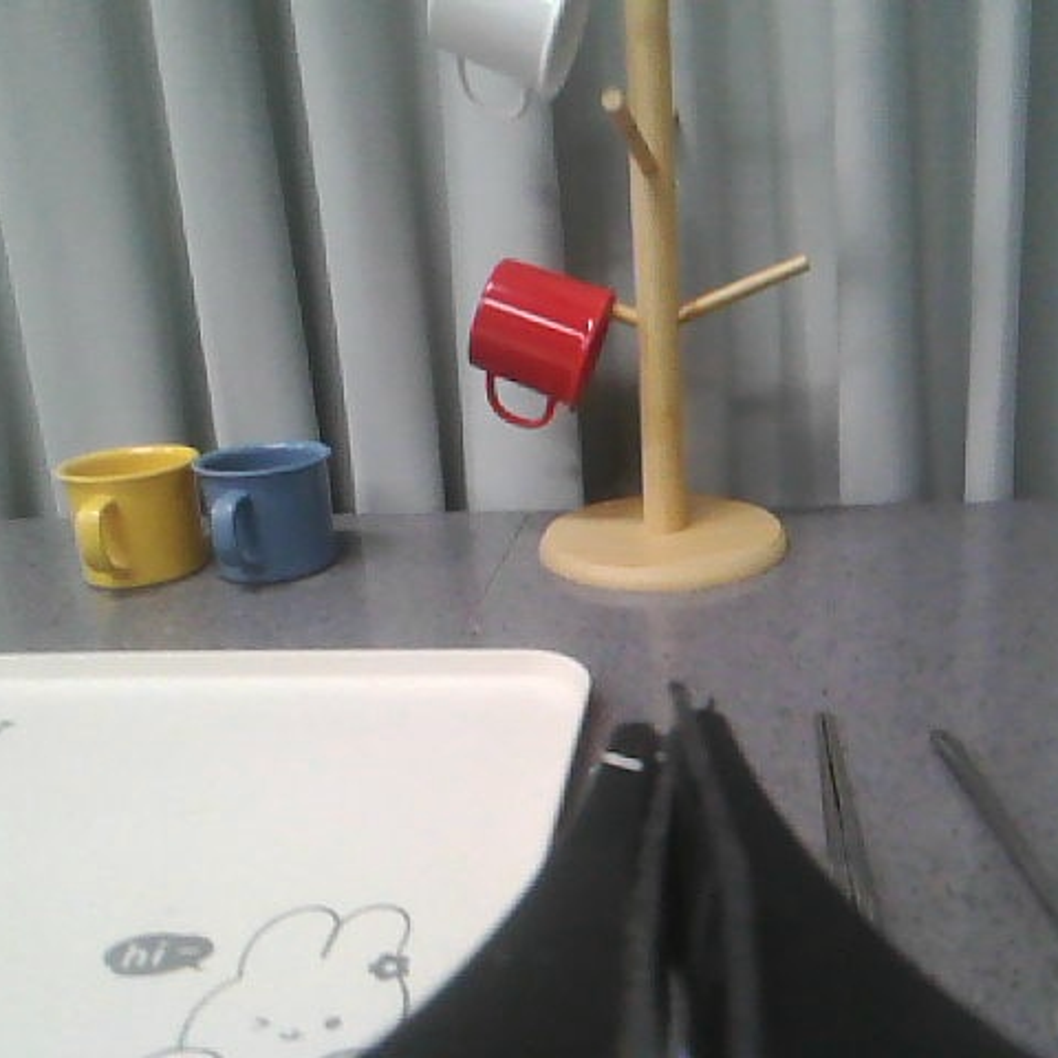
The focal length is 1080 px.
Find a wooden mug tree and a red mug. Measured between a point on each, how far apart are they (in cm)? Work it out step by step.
Wooden mug tree: at (664, 538), depth ≈ 63.9 cm
Red mug: at (541, 320), depth ≈ 60.4 cm
Difference across the image ≈ 14.1 cm
Depth difference = 63.9 - 60.4 = 3.5 cm
Straight-line distance = sqrt(difference across the image^2 + depth difference^2) = sqrt(14.1^2 + 3.5^2) = 14.5 cm
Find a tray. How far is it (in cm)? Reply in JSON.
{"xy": [232, 854], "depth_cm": 36.7}
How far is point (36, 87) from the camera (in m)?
0.673
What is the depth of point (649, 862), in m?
0.084
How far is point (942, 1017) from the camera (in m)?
0.064
